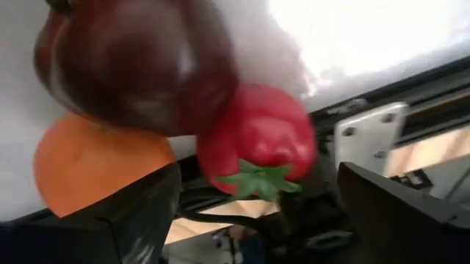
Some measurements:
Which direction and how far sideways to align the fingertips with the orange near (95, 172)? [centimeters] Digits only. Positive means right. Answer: -7.6
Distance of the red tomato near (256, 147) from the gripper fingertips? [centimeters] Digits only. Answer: 1.3
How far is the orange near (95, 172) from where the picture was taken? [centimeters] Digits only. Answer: 11.1
